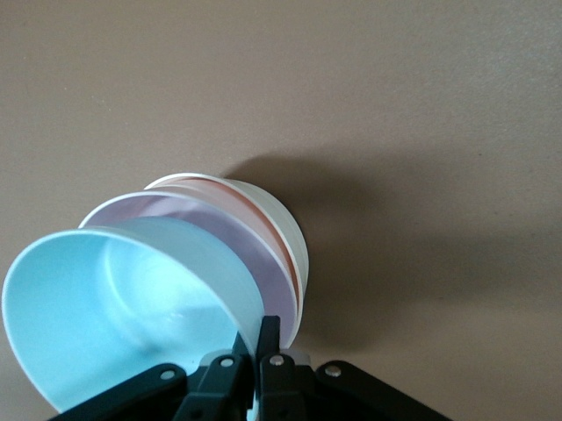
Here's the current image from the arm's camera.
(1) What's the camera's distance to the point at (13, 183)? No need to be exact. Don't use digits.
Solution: twenty-nine centimetres
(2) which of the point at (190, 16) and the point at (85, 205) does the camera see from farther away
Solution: the point at (85, 205)
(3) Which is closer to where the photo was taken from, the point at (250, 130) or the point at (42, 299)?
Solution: the point at (42, 299)
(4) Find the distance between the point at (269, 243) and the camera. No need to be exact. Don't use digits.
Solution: seventeen centimetres
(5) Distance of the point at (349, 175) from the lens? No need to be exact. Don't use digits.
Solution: twenty centimetres
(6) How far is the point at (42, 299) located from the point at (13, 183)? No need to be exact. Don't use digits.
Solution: nineteen centimetres
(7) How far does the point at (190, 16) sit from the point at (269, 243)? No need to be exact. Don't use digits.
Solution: fifteen centimetres
